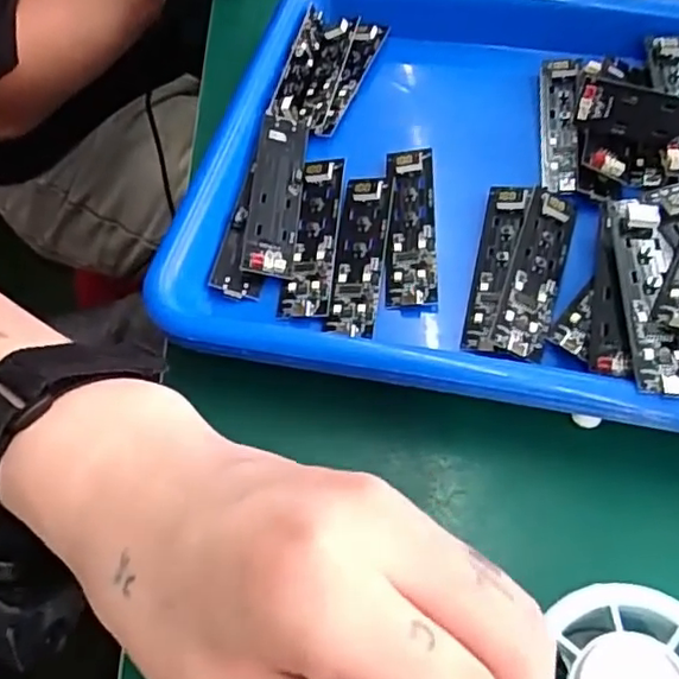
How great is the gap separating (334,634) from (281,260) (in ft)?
0.646

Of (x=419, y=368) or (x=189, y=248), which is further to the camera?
(x=189, y=248)

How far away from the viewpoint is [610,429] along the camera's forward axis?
283mm

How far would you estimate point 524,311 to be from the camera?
0.957ft

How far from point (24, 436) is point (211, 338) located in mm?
86

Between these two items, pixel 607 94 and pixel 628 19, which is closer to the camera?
pixel 607 94

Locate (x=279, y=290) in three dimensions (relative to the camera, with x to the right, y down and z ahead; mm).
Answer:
(-27, -23, 320)

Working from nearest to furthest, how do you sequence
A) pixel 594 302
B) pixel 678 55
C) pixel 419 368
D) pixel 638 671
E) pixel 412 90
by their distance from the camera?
pixel 638 671
pixel 419 368
pixel 594 302
pixel 678 55
pixel 412 90

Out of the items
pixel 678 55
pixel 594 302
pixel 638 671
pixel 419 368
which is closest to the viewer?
pixel 638 671

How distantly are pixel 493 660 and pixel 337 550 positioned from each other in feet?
0.134

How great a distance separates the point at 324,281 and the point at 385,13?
187 millimetres

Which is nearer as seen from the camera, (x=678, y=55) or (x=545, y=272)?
(x=545, y=272)

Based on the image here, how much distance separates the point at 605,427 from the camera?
284 mm

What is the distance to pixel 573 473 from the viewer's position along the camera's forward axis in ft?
0.950

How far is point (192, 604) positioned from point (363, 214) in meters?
0.209

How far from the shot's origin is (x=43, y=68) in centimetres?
48.9

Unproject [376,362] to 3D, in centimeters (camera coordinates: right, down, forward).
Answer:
(1.4, 0.9, 26.6)

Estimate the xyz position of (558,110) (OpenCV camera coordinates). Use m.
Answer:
(0.115, -0.120, 0.360)

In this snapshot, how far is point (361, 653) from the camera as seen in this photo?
14.4cm

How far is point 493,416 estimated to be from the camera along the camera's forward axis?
0.291 meters

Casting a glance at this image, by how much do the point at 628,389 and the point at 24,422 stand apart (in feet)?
0.653

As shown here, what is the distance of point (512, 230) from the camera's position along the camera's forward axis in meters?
0.318

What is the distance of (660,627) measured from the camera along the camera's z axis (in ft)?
0.633
